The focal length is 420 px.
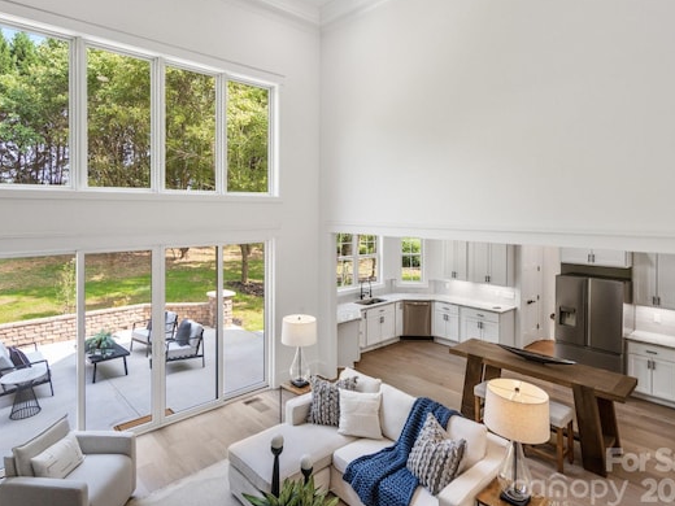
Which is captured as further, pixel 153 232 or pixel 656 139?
pixel 153 232

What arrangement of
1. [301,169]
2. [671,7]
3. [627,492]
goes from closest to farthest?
[671,7] < [627,492] < [301,169]

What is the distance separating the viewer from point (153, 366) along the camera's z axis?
17.5ft

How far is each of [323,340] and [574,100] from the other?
4.88 meters

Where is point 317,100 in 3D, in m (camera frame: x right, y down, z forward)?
(-0.34, -2.51, 6.94)

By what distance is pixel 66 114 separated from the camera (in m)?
4.62

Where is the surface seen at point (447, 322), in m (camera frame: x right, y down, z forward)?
(2.29, 1.45, 9.01)

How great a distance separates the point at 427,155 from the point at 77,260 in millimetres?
4436

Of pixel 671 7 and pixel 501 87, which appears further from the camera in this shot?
pixel 501 87

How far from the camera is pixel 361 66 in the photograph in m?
6.31

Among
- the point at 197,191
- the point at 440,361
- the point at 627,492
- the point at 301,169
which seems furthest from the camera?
the point at 440,361

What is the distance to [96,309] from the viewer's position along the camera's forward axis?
4.91 meters

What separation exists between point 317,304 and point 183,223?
262cm

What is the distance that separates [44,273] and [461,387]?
19.7ft

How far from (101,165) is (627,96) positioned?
5.55 m

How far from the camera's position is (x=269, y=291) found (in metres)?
6.56

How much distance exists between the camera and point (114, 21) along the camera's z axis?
4.75m

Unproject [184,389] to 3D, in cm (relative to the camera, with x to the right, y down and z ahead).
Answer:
(-208, 186, 574)

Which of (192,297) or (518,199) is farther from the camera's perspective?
(192,297)

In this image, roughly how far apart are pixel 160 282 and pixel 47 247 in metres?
1.32

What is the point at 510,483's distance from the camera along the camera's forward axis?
142 inches

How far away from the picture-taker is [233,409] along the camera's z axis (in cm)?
593

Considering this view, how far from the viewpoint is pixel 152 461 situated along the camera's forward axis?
4.70m
